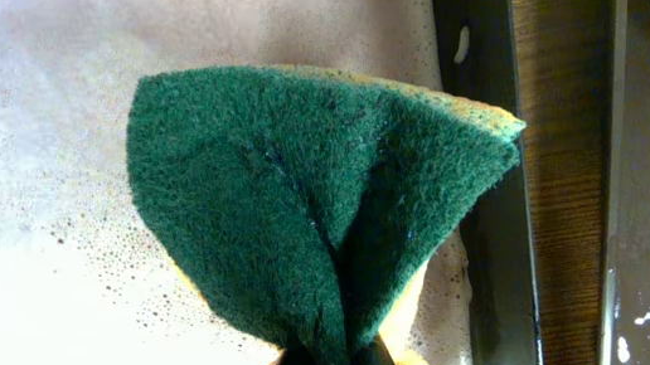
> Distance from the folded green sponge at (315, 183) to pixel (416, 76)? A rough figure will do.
I'd say 0.07m.
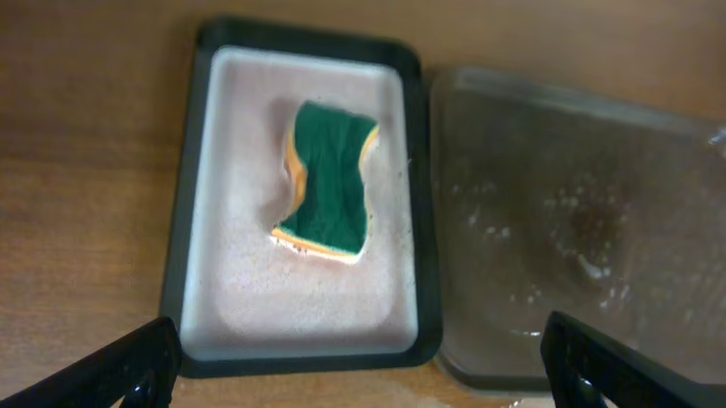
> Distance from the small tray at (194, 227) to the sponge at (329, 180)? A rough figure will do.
I'd say 0.11m.
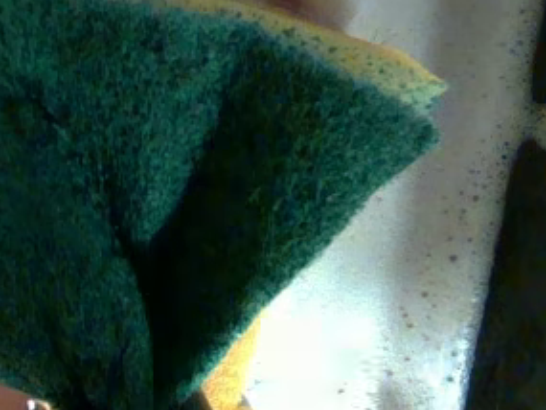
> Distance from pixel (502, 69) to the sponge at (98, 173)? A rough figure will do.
I'd say 0.07m.
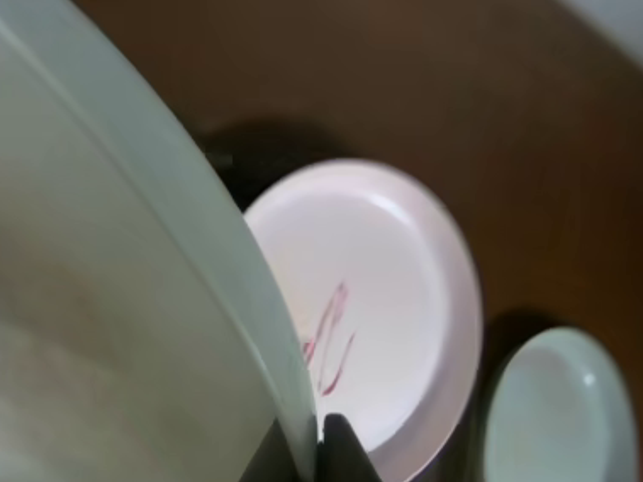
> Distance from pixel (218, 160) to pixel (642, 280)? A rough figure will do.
I'd say 0.46m.
